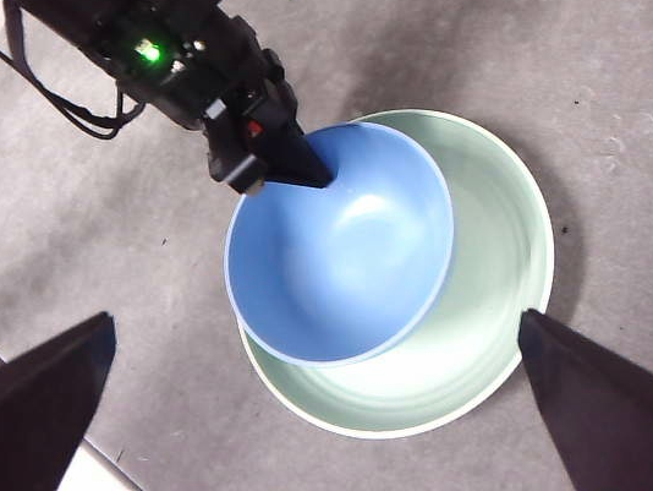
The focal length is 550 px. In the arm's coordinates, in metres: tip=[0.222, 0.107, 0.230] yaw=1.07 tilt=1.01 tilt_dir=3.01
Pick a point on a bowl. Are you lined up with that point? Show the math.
Bowl: at (338, 240)
Where the gripper would land if it went straight down: (520, 441)
Offset right in the image ≈ -0.088 m
Offset up in the image ≈ 0.123 m
Image right, in the arm's axes = (cos(yaw), sin(yaw)) = (cos(1.07), sin(1.07)) = (0.480, 0.877)
Image up, in the arm's axes = (-sin(yaw), cos(yaw)) = (-0.877, 0.480)
Move = offset right · image right + offset up · image up = -0.088 · (0.480, 0.877) + 0.123 · (-0.877, 0.480) = (-0.150, -0.018) m
New position = tip + move = (0.222, 0.107) + (-0.150, -0.018) = (0.072, 0.089) m
Length of the move = √((-0.150)² + (-0.018)²) = 0.151 m
Lined up (within 0.02 m)? 0.151 ≥ 0.02, so no
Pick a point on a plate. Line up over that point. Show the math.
Plate: at (503, 272)
Where the gripper would land if it went straight down: (520, 441)
Offset right in the image ≈ 0.008 m, ignoring height (the point only appears left of the landing spot because of the viewpoint)
Offset up in the image ≈ 0.088 m
Image right, in the arm's axes = (cos(yaw), sin(yaw)) = (cos(1.07), sin(1.07)) = (0.480, 0.877)
Image up, in the arm's axes = (-sin(yaw), cos(yaw)) = (-0.877, 0.480)
Move = offset right · image right + offset up · image up = 0.008 · (0.480, 0.877) + 0.088 · (-0.877, 0.480) = (-0.073, 0.049) m
New position = tip + move = (0.222, 0.107) + (-0.073, 0.049) = (0.149, 0.156) m
Length of the move = √((-0.073)² + 0.049²) = 0.088 m
Lined up to begin with (within 0.02 m)? 0.088 ≥ 0.02, so no
